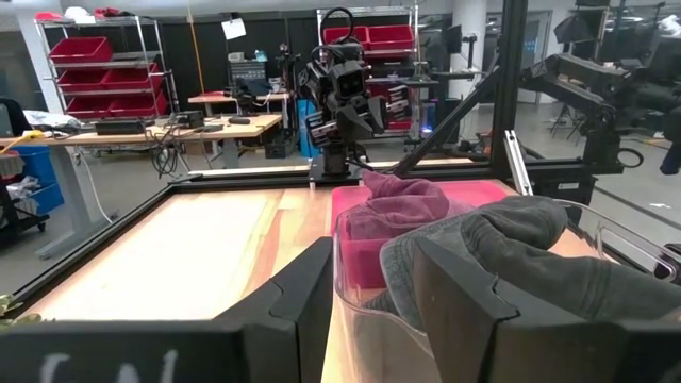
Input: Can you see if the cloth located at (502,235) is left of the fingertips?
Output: no
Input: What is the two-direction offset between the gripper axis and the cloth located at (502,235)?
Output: 11.6 cm right / 6.8 cm down
